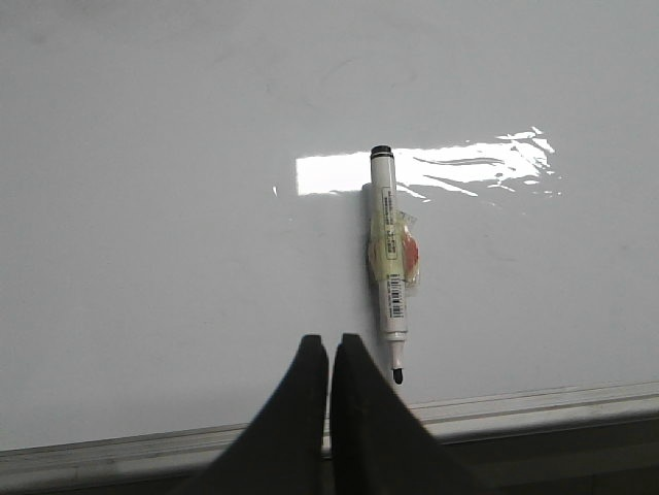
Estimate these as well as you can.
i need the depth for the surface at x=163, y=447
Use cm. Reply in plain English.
About 26 cm from the camera.
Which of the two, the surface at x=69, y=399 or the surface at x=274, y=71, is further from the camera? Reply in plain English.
The surface at x=274, y=71 is further away.
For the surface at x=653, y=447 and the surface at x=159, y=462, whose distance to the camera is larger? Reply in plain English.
The surface at x=653, y=447 is farther.
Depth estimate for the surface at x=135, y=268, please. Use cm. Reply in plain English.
The depth is 29 cm.
